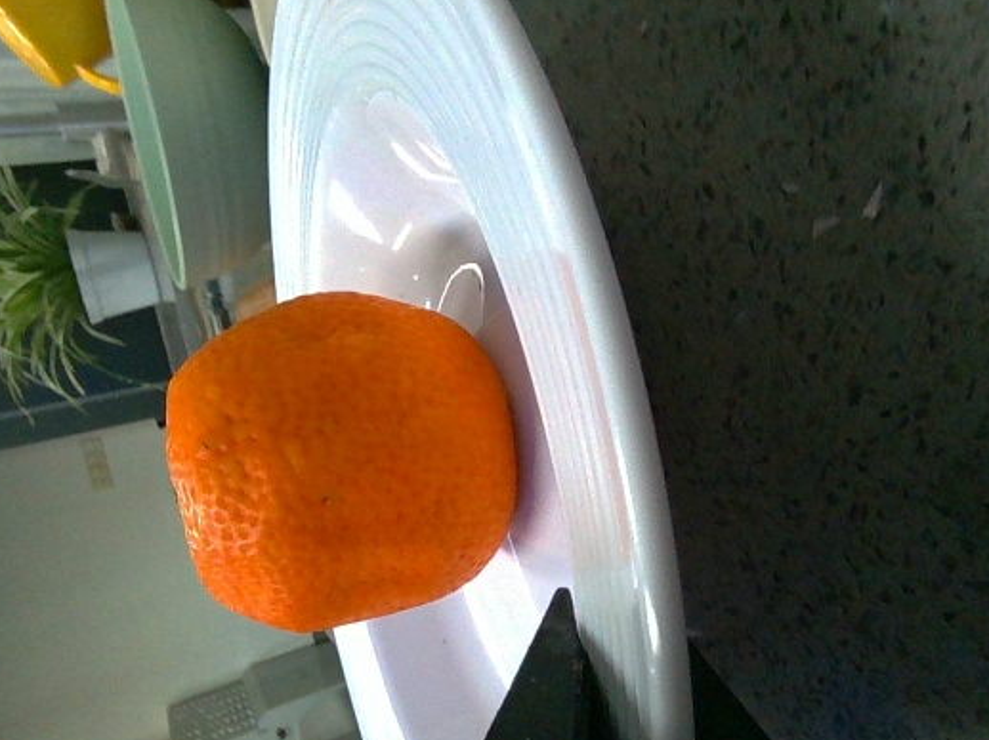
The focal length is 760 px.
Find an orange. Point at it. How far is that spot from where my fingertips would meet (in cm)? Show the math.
Where the fingertips would meet: pixel (579, 612), depth ≈ 10.0 cm
Orange: pixel (342, 433), depth ≈ 13.1 cm
Ahead = object depth − fingertip depth = 13.1 − 10.0 = 3.1 cm
Right of the fingertips ≈ -3.8 cm
Down from the fingertips ≈ -2.4 cm
Distance = √(ahead² + right² + down²) = √(3.1² + (-3.8)² + (-2.4)²) = 5.5 cm
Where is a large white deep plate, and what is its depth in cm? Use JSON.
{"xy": [428, 184], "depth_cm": 16.1}
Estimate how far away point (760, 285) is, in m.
0.112
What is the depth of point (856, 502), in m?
0.106
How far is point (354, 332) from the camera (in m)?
0.140
